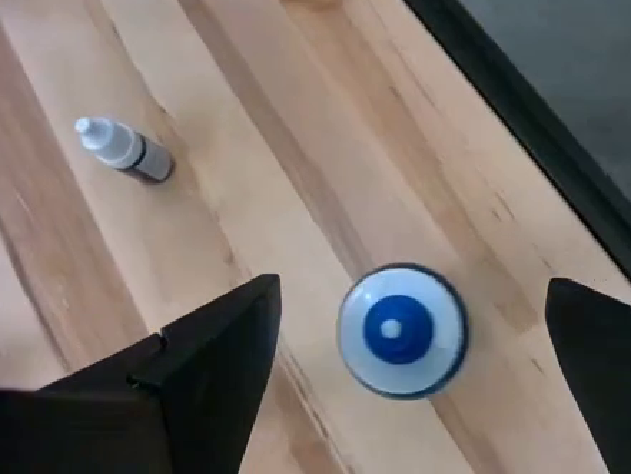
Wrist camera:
**Question:** So how long's the small bottle @ (122, 146)? I need it in centimeters.
**Answer:** 4.4

**Question:** camera to the small bottle @ (122, 146) distance pls
I need it in centimeters.
**Answer:** 19.1

**Question:** The small bottle @ (122, 146) — how wide is it in reality? I need it in centimeters.
**Answer:** 1.8

